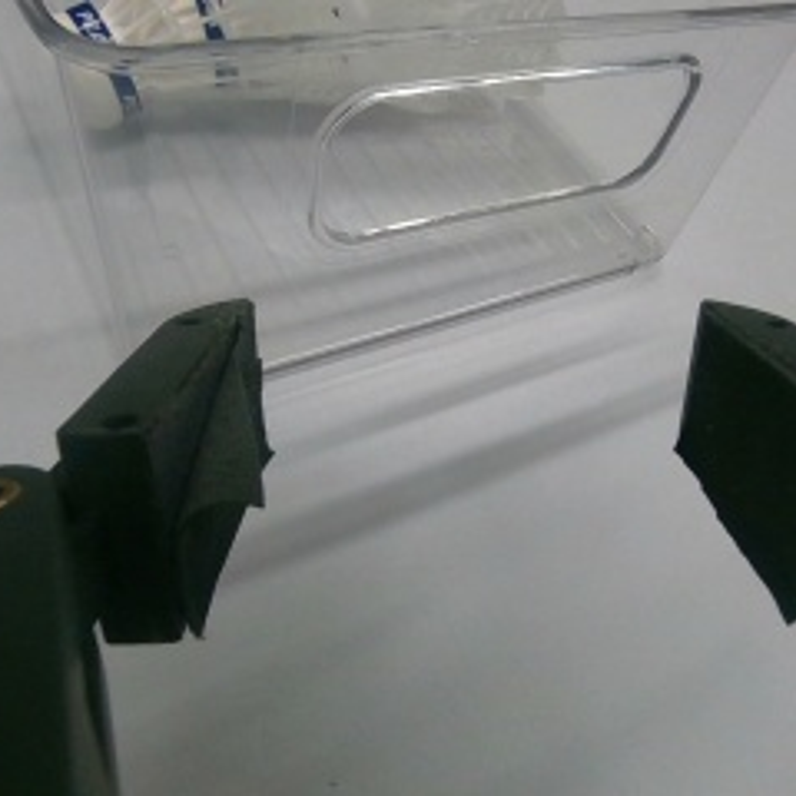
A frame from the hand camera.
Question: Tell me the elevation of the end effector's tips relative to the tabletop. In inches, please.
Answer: The drop is 2.1 inches.

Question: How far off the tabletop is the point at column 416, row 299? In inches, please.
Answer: Its height is 0.0 inches.

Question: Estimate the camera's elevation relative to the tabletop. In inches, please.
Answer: It's 5.3 inches up.

